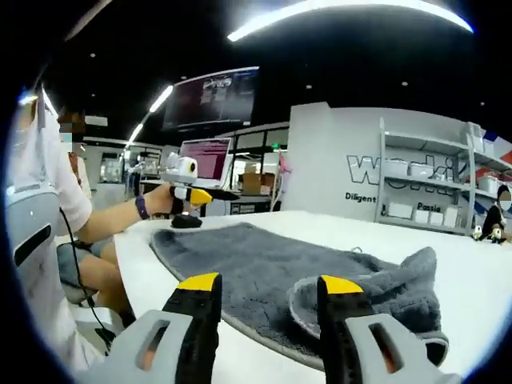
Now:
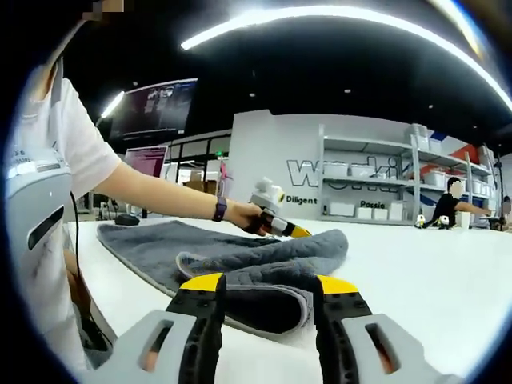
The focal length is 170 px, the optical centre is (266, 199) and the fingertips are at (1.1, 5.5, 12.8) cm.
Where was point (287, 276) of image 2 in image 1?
[418, 314]
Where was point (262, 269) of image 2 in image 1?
[391, 307]
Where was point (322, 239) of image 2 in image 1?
[425, 263]
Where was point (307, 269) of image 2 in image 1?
[433, 305]
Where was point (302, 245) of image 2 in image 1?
[412, 272]
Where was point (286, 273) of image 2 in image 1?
[417, 310]
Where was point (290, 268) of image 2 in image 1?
[420, 305]
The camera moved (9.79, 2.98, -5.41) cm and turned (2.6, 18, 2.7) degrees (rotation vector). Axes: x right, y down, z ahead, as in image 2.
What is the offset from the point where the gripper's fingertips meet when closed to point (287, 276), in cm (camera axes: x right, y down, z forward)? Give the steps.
Same point in image 1: (418, 314)
Lens distortion: too large to triangulate
Estimated depth: about 18.2 cm
Right of the camera: about 2.4 cm
Down from the camera: about 8.9 cm
From the fingertips = (right, down, depth) - fingertips = (2.4, 8.9, 18.2) - (1.1, 5.5, 12.8) = (1.3, 3.4, 5.4) cm
Between the fingers? no
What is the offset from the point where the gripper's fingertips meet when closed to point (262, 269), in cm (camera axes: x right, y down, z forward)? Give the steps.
Same point in image 1: (391, 307)
Lens distortion: too large to triangulate
Estimated depth: about 19.9 cm
Right of the camera: about -0.6 cm
Down from the camera: about 8.7 cm
From the fingertips = (right, down, depth) - fingertips = (-0.6, 8.7, 19.9) - (1.1, 5.5, 12.8) = (-1.7, 3.2, 7.1) cm
Between the fingers? no
